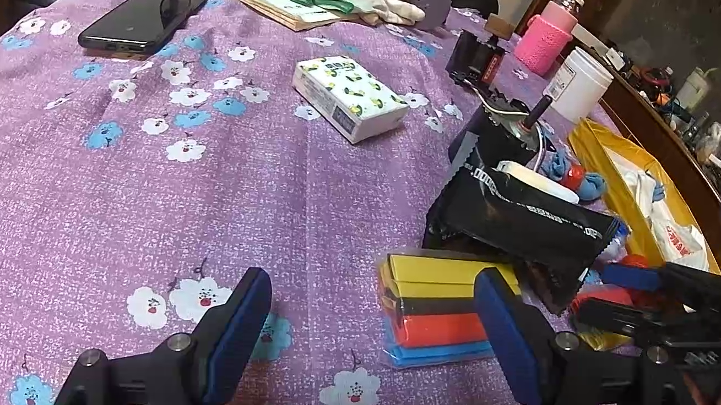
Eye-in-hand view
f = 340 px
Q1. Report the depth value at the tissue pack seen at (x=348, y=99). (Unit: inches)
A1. 8.6 in

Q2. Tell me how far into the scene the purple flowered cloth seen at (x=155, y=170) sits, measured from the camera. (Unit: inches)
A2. 5.9 in

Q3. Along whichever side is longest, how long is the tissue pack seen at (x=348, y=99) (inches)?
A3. 3.3 in

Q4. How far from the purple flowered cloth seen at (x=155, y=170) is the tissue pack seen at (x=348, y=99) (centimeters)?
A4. 12.8 cm

